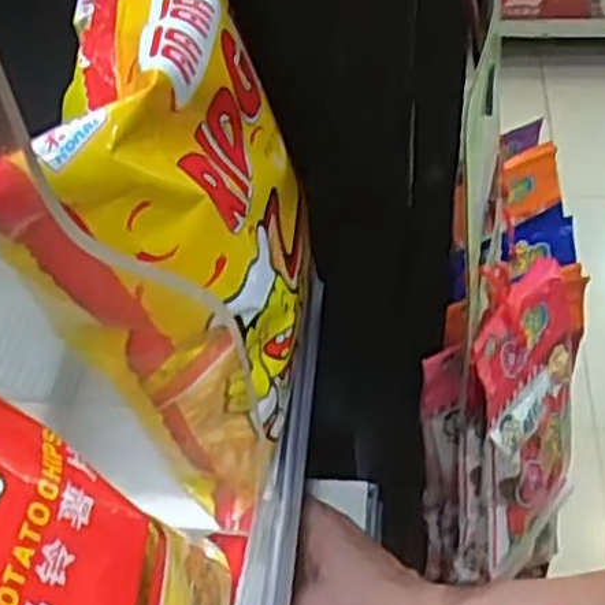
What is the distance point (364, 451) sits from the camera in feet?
2.434

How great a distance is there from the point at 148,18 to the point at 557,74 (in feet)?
6.764

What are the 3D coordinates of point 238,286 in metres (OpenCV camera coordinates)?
(-0.022, -0.006, 0.307)

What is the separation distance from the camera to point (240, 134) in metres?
0.313

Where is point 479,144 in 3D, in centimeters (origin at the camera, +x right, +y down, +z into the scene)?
(7.2, -6.4, 35.6)

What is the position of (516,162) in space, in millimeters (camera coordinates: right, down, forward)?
(150, -98, 614)

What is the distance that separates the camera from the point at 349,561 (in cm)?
47.8

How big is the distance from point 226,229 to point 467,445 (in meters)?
0.214

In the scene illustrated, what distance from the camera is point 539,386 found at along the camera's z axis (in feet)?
1.517

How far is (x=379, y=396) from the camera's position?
27.92 inches

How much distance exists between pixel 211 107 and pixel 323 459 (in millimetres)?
371

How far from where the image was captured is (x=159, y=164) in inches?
10.45

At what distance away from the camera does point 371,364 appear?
27.13 inches

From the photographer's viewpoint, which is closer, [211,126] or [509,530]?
[211,126]

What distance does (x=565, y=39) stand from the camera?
7.499 ft

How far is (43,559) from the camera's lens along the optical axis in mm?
229

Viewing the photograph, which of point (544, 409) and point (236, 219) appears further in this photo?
point (544, 409)

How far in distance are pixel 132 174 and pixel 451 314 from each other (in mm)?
301

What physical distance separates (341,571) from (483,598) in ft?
0.237

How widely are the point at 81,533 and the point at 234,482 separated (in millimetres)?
122
